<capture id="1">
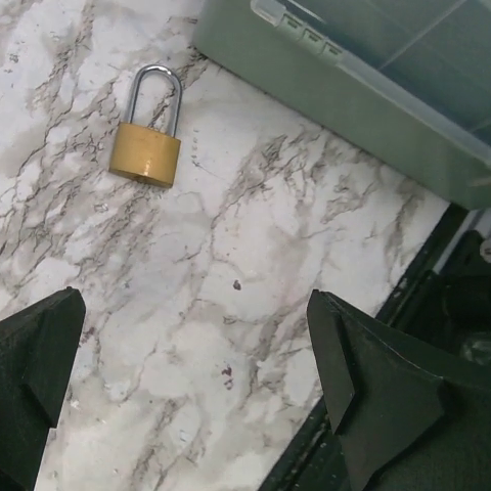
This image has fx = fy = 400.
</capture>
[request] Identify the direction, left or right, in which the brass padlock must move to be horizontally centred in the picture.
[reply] right
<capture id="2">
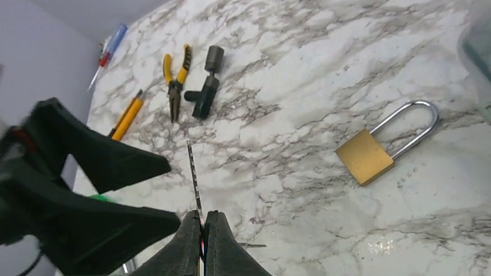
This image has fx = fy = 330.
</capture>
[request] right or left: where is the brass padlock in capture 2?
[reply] right
